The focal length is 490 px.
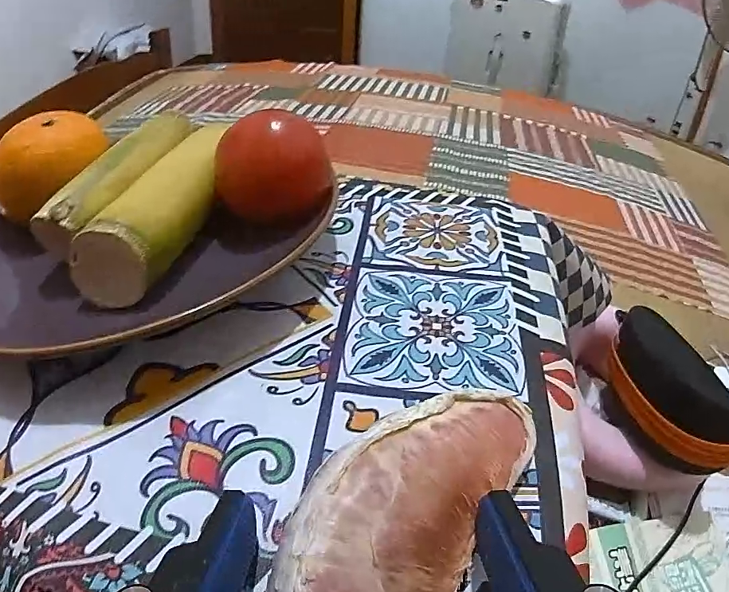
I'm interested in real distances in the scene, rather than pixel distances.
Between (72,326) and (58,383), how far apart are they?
2.1 cm

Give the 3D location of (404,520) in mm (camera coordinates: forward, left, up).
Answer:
(99, -9, -49)

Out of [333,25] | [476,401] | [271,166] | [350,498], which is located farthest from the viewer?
[333,25]

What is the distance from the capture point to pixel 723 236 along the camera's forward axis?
2.294 feet

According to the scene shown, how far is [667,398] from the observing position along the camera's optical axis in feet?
0.925

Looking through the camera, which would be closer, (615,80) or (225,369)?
(225,369)

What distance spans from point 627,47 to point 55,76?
2220mm

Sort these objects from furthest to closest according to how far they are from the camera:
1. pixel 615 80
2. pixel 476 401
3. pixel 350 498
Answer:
pixel 615 80, pixel 476 401, pixel 350 498

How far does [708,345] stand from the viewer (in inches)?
18.63

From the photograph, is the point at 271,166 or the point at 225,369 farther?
the point at 271,166

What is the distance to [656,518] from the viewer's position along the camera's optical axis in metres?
0.294

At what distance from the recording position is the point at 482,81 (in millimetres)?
1581

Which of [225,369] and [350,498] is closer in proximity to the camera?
[350,498]

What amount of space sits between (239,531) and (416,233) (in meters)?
0.171

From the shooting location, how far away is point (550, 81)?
4.979 feet

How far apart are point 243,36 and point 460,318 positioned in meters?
2.862

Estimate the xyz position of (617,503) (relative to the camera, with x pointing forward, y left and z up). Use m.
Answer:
(0.310, -0.192, -0.148)

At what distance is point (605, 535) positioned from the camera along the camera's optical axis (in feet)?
0.906

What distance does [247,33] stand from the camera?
248.6 centimetres

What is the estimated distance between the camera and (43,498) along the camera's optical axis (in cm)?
11.6

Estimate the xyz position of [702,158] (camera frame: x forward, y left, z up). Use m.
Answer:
(1.037, -0.869, 0.402)
